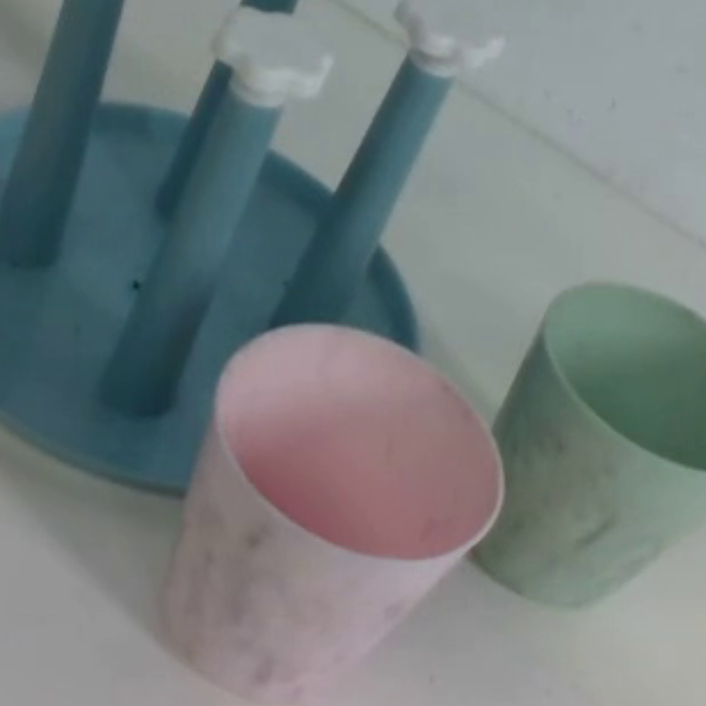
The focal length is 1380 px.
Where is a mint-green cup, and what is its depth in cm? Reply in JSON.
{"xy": [640, 419], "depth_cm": 45.9}
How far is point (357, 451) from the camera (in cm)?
39.2
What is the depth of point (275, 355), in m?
0.363
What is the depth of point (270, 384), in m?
0.369
